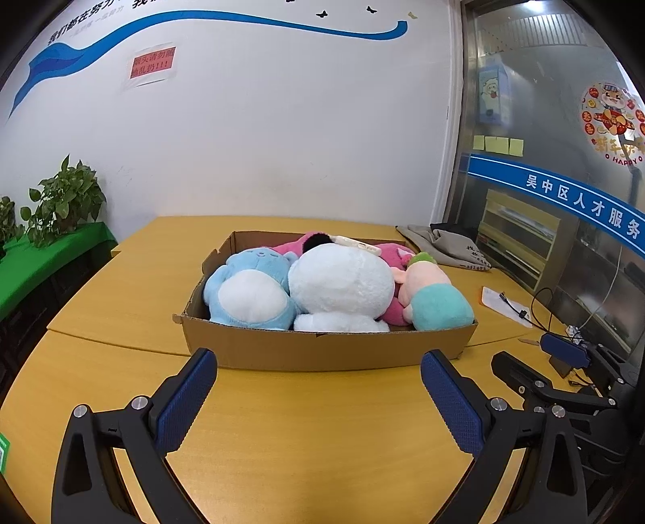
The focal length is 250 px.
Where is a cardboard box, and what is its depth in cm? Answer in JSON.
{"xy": [240, 348], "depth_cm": 30.0}
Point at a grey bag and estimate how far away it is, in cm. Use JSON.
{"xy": [448, 248], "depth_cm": 79.0}
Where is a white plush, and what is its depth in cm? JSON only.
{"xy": [332, 279], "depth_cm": 32.8}
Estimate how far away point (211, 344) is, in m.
0.29
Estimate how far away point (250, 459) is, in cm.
21.0
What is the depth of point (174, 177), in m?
0.87
